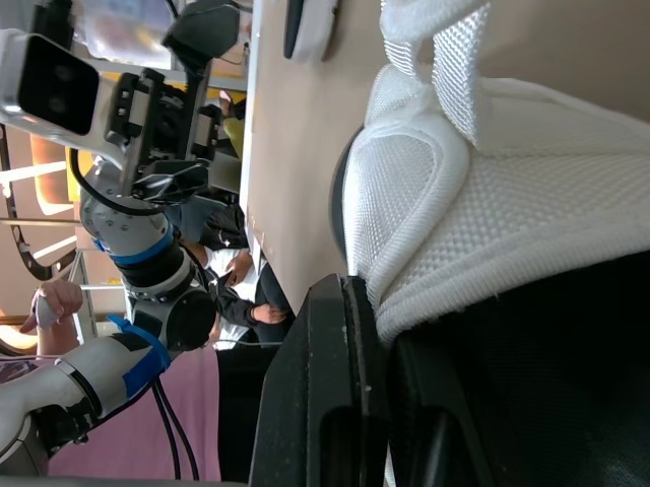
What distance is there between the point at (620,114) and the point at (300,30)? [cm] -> I'd say 25.6 centimeters.
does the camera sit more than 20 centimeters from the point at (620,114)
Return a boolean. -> False
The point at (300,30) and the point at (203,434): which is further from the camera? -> The point at (203,434) is deeper.
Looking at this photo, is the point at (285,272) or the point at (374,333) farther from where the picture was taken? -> The point at (285,272) sits farther back.
